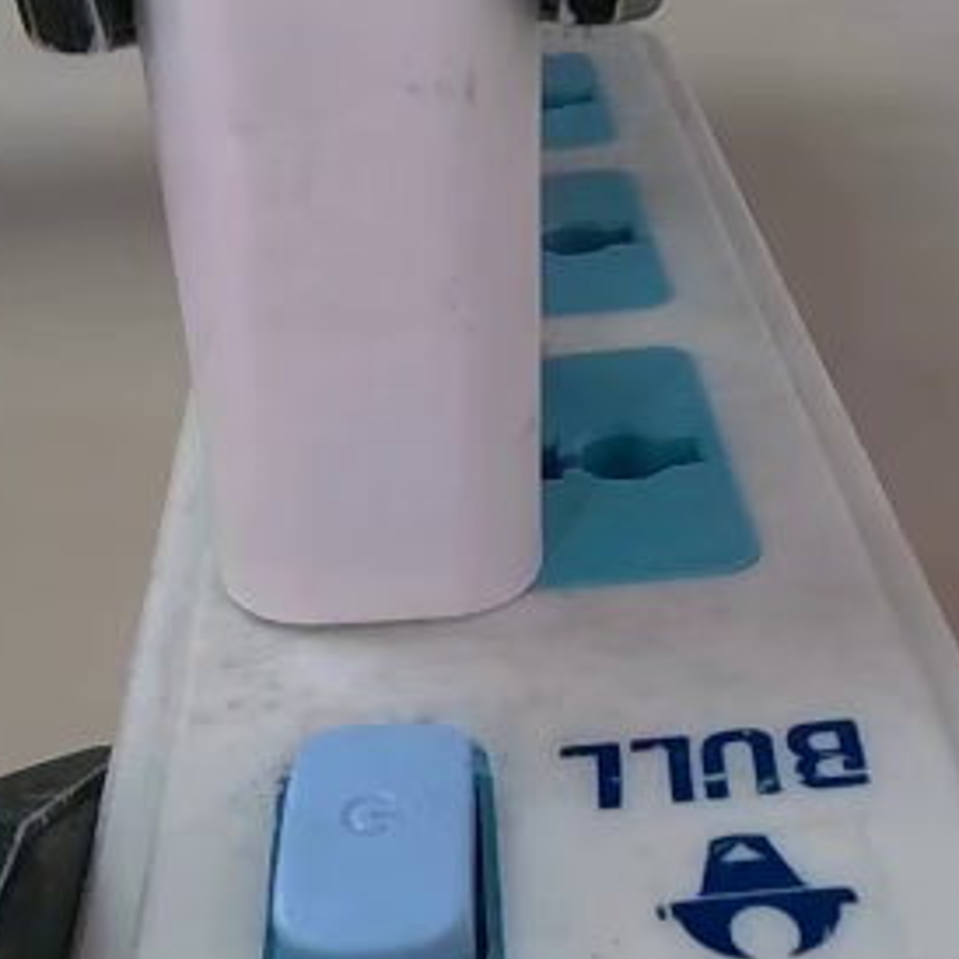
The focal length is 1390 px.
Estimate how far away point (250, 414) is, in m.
0.084
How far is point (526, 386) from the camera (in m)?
0.086
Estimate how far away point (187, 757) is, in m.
0.084
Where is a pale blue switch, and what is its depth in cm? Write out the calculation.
Position in the image: (376, 922)
Edges: (278, 864), (474, 864)
Apparent size = 474 − 278 = 196 px
Real size ≈ 1.0 cm
Distance from the camera = focal length × real size / apparent size = 1390 × 1.0 / 196 = 7.1 cm
